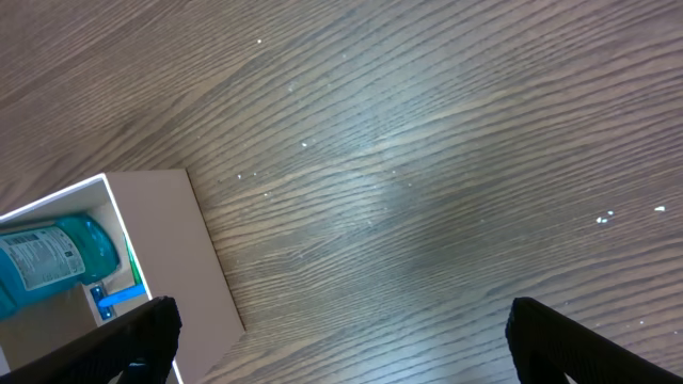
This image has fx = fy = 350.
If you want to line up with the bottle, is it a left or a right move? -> left
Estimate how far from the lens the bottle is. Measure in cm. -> about 33 cm
